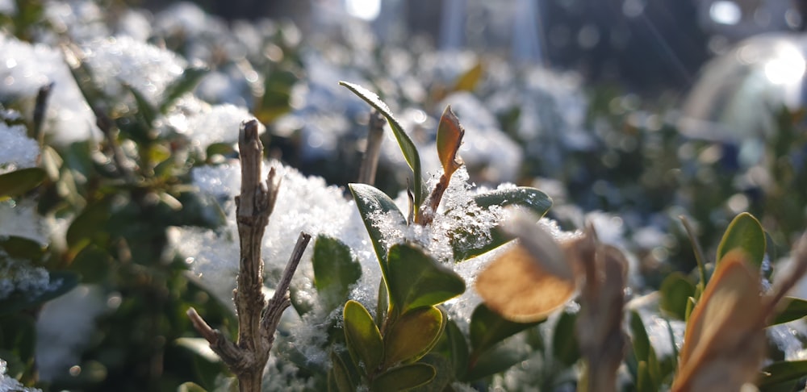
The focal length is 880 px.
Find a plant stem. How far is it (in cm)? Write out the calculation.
Pixel: (372, 148)
Opposite edges: (365, 183), (378, 110)
Size in pixels = √((378 - 365)² + (183 - 110)²) = 74 px
Physical size ≈ 1.4 cm
Depth = focal length · physical size / size in pixels = 880 · 1.4 / 74 = 16.6 cm
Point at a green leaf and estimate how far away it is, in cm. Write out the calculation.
Pixel: (399, 136)
Opposite edges: (352, 83), (421, 202)
Size in pixels = √((421 - 352)² + (202 - 83)²) = 138 px
Physical size ≈ 2.2 cm
Depth = focal length · physical size / size in pixels = 880 · 2.2 / 138 = 14.0 cm
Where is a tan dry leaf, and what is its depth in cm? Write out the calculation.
Pixel: (523, 286)
Opposite edges: (477, 277), (571, 296)
Size in pixels = √((571 - 477)² + (296 - 277)²) = 96 px
Physical size ≈ 1.2 cm
Depth = focal length · physical size / size in pixels = 880 · 1.2 / 96 = 11.0 cm
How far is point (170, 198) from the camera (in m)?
0.196
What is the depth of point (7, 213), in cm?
18.0
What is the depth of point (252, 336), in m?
0.134
